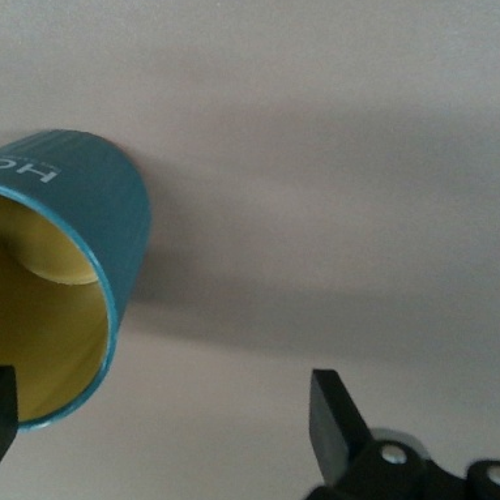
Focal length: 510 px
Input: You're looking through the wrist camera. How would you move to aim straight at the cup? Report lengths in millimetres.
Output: 82 to the left, then 21 up
